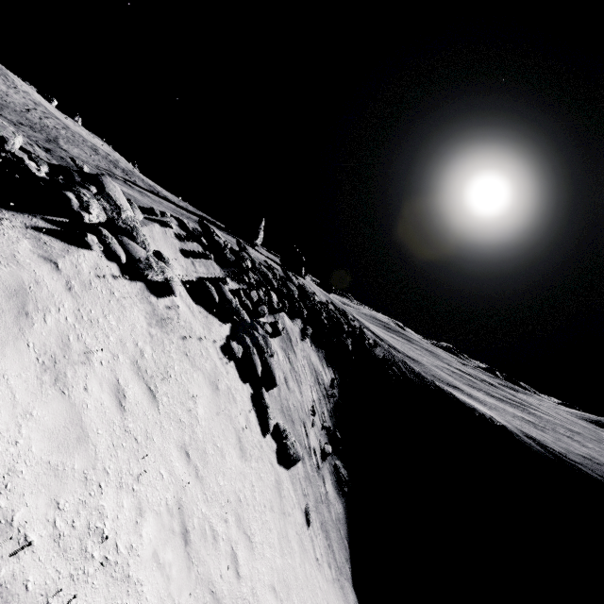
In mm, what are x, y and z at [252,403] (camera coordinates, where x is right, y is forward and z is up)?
(-2055, 12523, -4207)

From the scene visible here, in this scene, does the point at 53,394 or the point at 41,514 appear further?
the point at 53,394

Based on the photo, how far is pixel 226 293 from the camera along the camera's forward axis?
13.7m

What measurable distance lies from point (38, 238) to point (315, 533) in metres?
14.8

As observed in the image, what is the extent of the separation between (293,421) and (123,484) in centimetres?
1115

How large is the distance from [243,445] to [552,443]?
6867 centimetres

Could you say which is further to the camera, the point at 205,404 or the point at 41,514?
the point at 205,404

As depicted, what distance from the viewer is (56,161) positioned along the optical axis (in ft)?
39.8

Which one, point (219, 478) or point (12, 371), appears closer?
point (12, 371)

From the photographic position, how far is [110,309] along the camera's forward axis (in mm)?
7086

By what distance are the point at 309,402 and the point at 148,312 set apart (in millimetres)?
12720

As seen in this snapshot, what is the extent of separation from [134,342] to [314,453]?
1272cm

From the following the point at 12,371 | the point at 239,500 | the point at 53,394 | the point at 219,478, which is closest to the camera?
the point at 12,371

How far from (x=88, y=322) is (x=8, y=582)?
4.08 metres

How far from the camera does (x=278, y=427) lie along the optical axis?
13.6m

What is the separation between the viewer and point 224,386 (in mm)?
10711

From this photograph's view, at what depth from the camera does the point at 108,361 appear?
6254mm

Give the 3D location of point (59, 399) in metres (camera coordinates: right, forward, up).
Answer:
(-3.91, 4.88, -1.58)

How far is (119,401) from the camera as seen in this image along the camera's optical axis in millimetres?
6082

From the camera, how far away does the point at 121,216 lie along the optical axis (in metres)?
8.99

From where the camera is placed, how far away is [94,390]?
562 cm

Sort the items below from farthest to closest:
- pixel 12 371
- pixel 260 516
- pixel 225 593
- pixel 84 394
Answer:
pixel 260 516
pixel 225 593
pixel 84 394
pixel 12 371

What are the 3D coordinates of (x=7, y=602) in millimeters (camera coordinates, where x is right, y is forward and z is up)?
(-3208, 3285, -3270)
